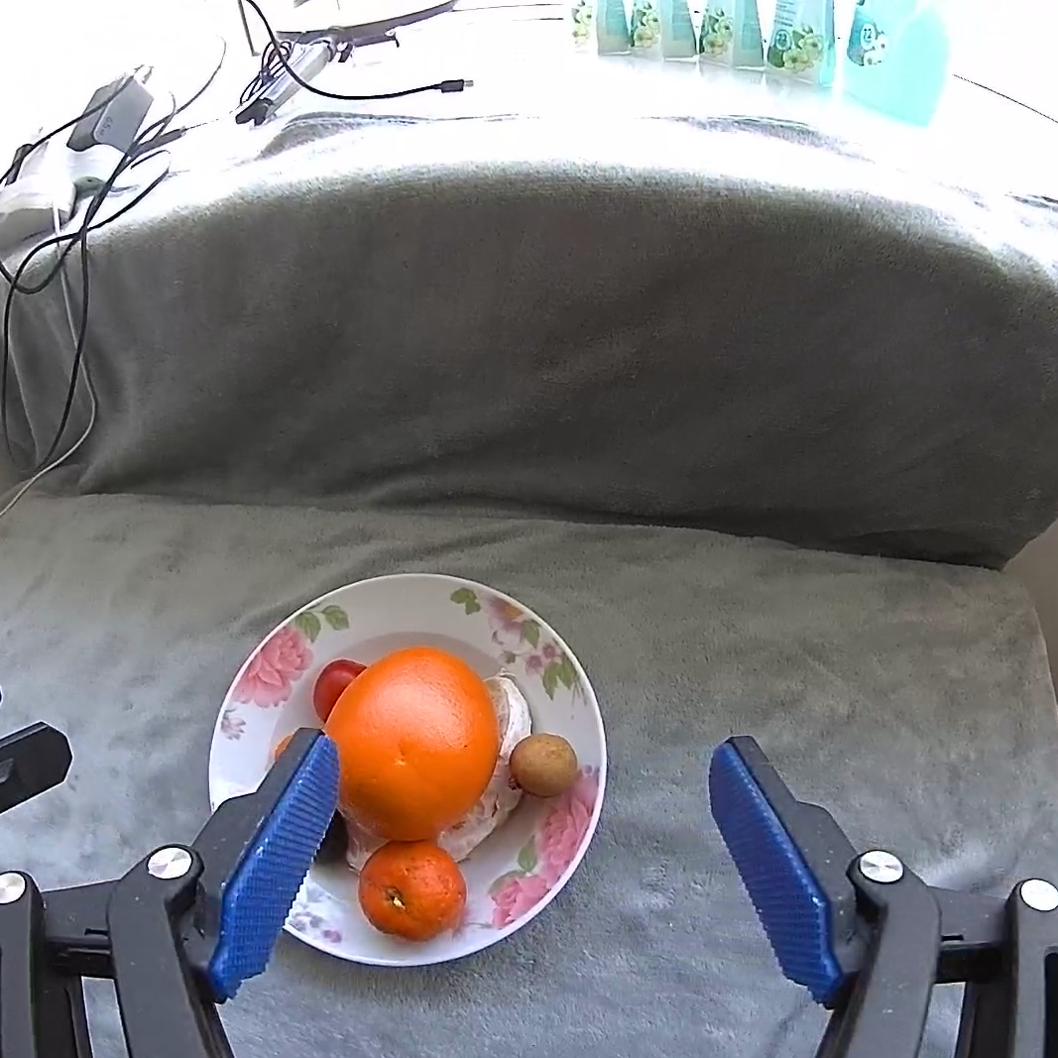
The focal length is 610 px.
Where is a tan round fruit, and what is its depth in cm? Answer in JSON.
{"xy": [545, 768], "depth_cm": 22.5}
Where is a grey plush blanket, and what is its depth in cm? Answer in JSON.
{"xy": [755, 325], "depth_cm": 22.8}
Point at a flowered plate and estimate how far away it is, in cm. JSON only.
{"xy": [524, 863], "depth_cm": 22.9}
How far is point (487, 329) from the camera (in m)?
0.26
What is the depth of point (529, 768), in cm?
22.7
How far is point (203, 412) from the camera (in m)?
0.33
